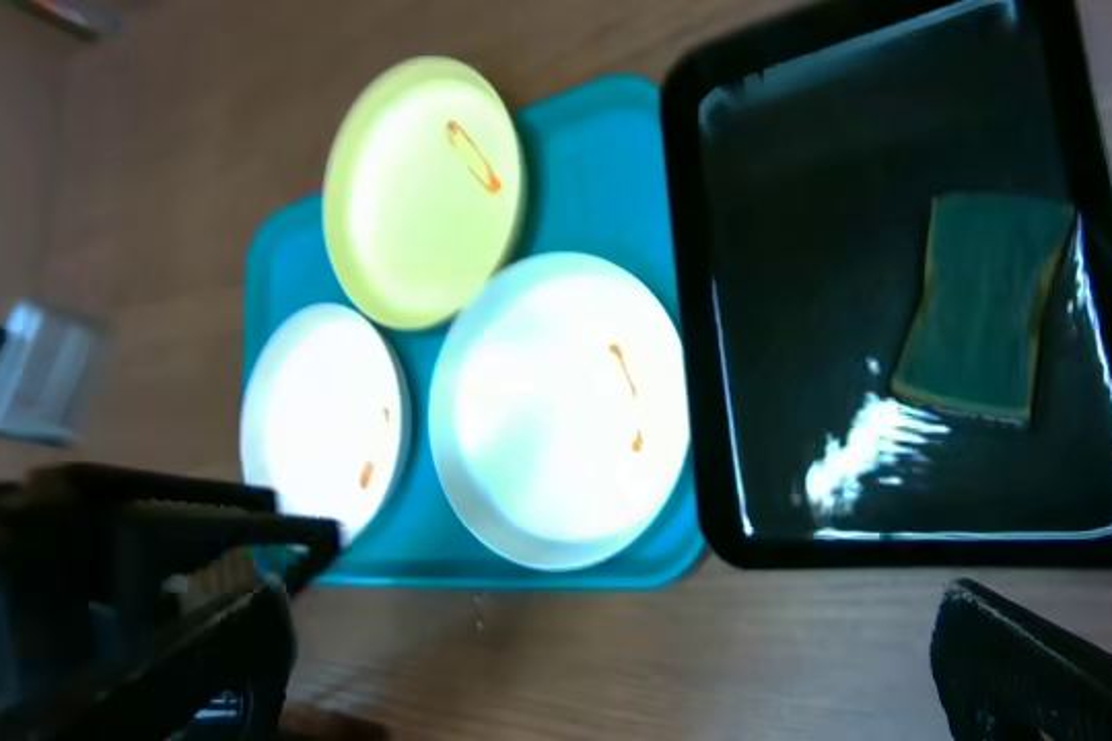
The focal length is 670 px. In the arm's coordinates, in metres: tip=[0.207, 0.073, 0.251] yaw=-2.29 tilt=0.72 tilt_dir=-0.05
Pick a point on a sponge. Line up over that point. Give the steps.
Sponge: at (987, 299)
Spot straight below the gripper: (868, 497)
Offset right in the image ≈ 0.055 m
Offset up in the image ≈ 0.088 m
Image right, in the arm's axes = (cos(yaw), sin(yaw)) = (cos(-2.29), sin(-2.29)) = (-0.659, -0.752)
Image up, in the arm's axes = (-sin(yaw), cos(yaw)) = (0.752, -0.659)
Move = offset right × image right + offset up × image up = 0.055 × (-0.659, -0.752) + 0.088 × (0.752, -0.659) = (0.030, -0.099) m
New position = tip + move = (0.207, 0.073) + (0.030, -0.099) = (0.237, -0.026) m
Length of the move = √(0.030² + (-0.099)²) = 0.103 m
Lined up to begin with (within 0.02 m)? 0.103 ≥ 0.02, so no
